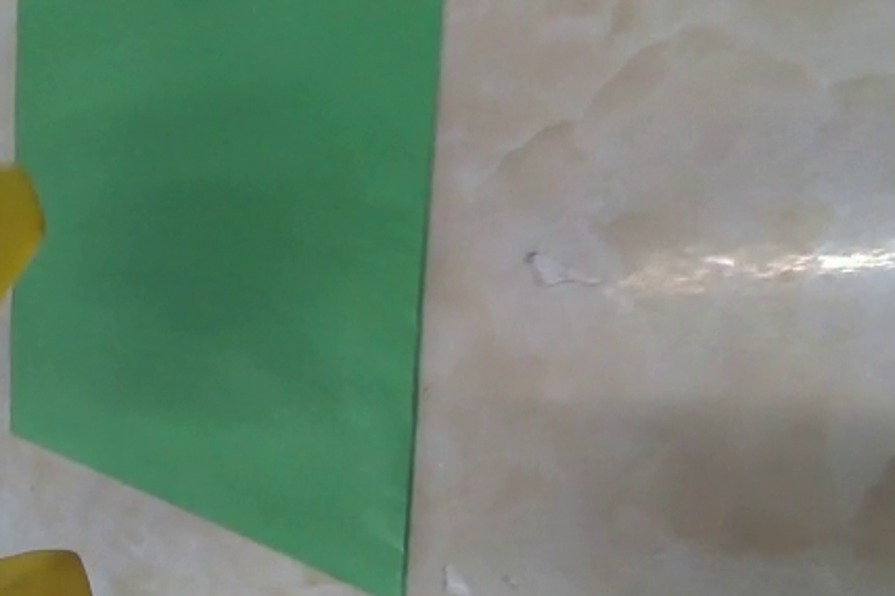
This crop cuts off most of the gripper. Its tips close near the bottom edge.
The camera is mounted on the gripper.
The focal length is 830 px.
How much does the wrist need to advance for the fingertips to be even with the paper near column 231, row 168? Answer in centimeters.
Approx. 15.4 centimeters.
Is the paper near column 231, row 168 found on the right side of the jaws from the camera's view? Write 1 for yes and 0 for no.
0
